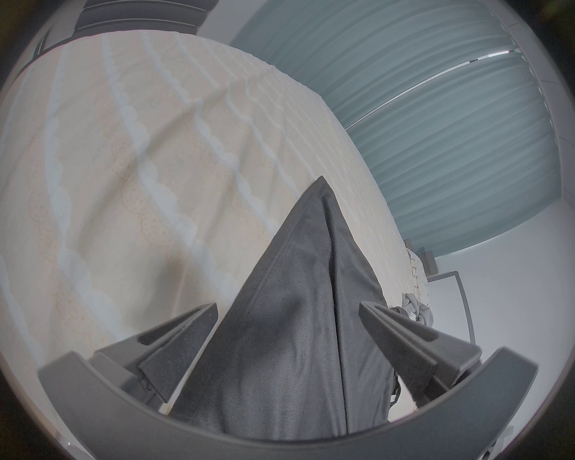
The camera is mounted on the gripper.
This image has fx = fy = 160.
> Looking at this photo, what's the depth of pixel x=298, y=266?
around 155 mm
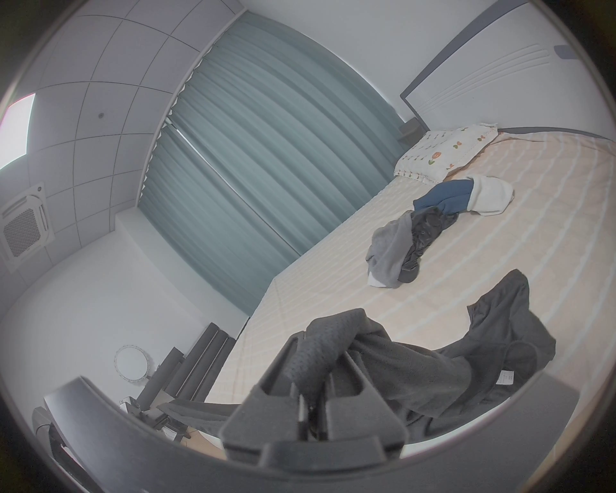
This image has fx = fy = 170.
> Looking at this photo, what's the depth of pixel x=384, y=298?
around 440 mm
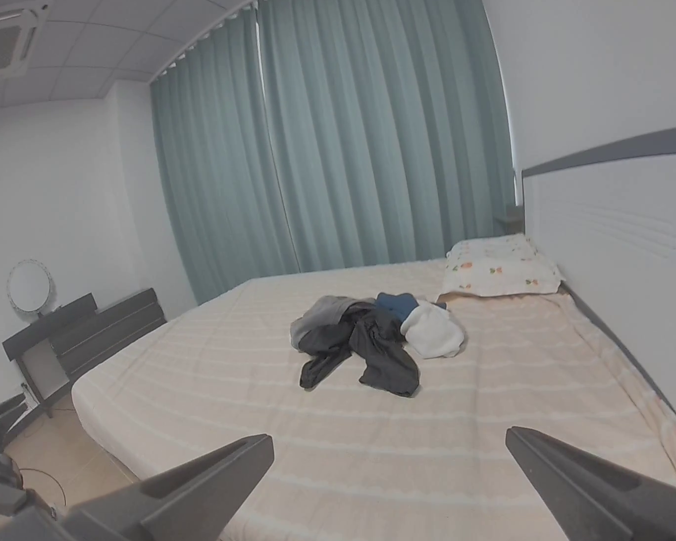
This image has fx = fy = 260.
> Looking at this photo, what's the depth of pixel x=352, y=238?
around 1934 mm
